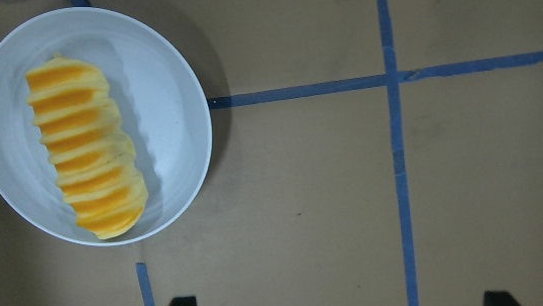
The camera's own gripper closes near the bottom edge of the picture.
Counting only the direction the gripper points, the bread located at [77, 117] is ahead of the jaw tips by 21.3 cm.
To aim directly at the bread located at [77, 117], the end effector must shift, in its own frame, up.
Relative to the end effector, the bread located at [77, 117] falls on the left.
